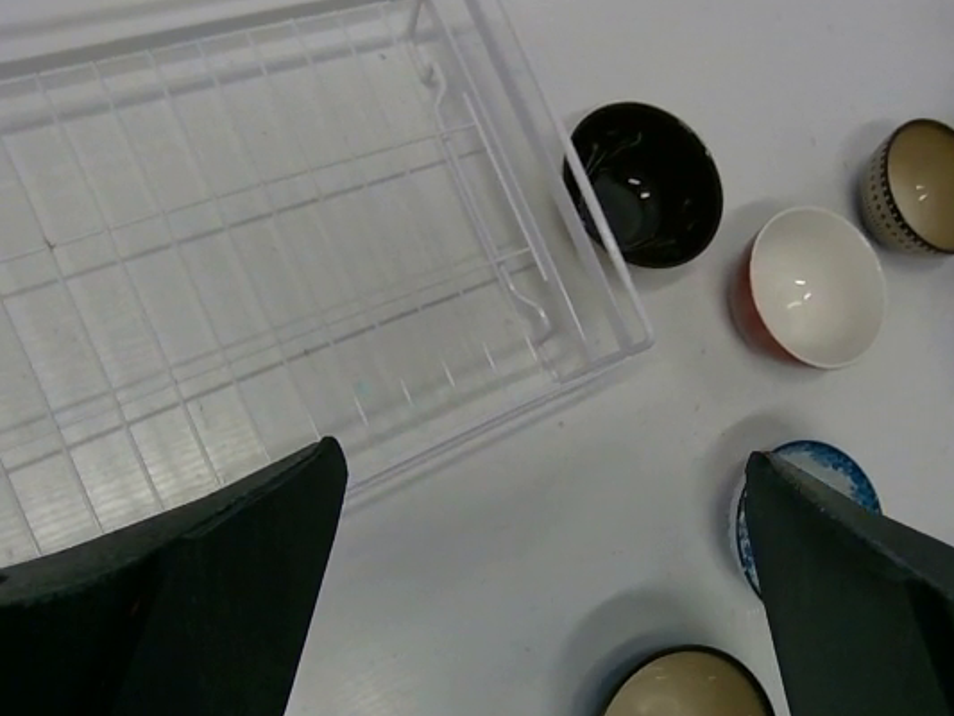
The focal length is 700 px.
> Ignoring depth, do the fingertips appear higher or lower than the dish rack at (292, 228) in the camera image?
lower
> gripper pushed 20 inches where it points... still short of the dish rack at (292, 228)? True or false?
false
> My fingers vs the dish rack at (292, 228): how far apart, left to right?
left: 17 centimeters
